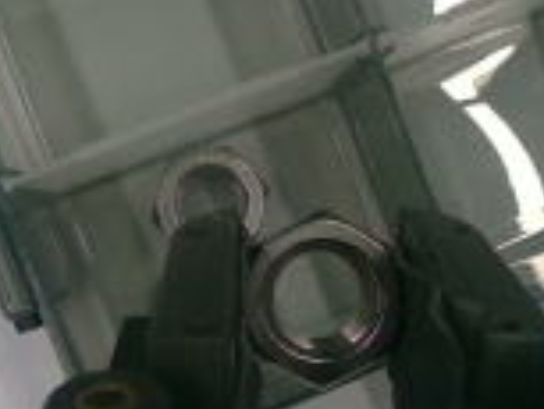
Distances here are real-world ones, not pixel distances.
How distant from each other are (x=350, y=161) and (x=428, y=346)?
86 millimetres

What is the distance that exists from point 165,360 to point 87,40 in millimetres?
104

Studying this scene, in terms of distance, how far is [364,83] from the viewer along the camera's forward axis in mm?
138

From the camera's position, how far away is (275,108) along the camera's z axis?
0.15 metres

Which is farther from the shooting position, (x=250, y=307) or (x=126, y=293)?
(x=126, y=293)

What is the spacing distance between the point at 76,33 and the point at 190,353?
10.5 centimetres

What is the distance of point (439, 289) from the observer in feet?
0.27

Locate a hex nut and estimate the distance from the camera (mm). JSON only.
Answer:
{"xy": [321, 296], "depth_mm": 163}

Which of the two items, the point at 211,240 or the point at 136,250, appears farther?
the point at 136,250

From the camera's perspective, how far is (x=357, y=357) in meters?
0.09

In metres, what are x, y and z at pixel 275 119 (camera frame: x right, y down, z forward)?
(0.001, -0.018, 0.162)

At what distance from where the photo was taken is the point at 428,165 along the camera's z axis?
0.17m

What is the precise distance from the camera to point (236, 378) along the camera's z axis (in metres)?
0.07

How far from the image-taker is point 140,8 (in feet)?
0.53

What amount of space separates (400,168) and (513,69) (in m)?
0.05

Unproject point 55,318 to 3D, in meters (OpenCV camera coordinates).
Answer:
(-0.035, 0.018, 0.123)

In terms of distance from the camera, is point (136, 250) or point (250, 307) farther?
point (136, 250)

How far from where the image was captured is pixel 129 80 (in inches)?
6.31
